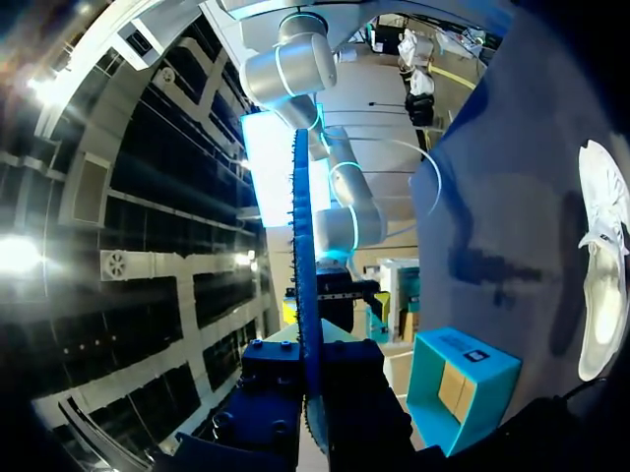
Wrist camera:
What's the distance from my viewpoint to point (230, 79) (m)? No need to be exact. It's roughly 5.14 m from the lens.
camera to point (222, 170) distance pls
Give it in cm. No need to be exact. Approximately 547 cm.
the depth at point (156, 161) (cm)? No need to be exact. About 324 cm.
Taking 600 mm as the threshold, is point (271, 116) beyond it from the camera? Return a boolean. True
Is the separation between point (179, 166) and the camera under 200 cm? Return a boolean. False
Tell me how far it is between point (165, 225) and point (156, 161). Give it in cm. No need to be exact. 142 cm or so.
